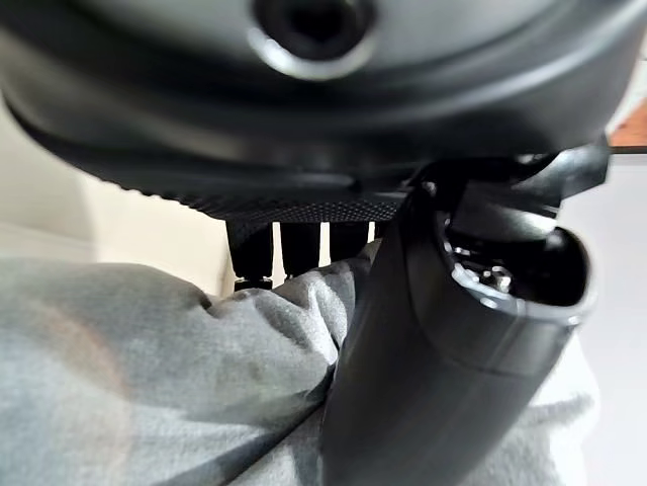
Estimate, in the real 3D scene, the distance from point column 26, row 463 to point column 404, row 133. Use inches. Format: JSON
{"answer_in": 5.5}
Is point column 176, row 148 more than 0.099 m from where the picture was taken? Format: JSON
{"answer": false}
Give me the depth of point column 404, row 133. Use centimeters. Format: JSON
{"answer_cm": 5.9}
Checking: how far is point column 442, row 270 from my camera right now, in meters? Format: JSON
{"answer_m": 0.072}
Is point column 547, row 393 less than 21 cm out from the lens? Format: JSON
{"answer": true}
